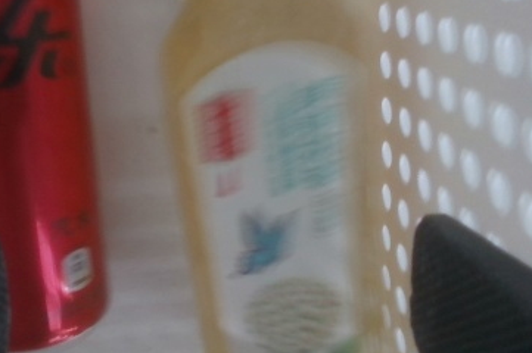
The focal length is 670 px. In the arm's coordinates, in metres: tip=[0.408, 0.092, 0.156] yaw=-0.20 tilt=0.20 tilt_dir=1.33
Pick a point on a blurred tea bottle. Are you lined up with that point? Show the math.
Blurred tea bottle: at (273, 122)
Spot straight below the gripper: (206, 167)
Gap right in the picture ≈ 0.020 m
Gap up in the picture ≈ 0.014 m
Picture right, in the arm's axes = (cos(yaw), sin(yaw)) = (cos(-0.20), sin(-0.20)) = (0.980, -0.199)
Picture up, in the arm's axes = (-sin(yaw), cos(yaw)) = (0.199, 0.980)
Move = gap right · picture right + gap up · picture up = 0.020 · (0.980, -0.199) + 0.014 · (0.199, 0.980) = (0.022, 0.010) m
New position = tip + move = (0.408, 0.092) + (0.022, 0.010) = (0.430, 0.102) m
Distance to move = √(0.022² + 0.010²) = 0.024 m
Lined up (within 0.02 m)? 0.024 ≥ 0.02, so no
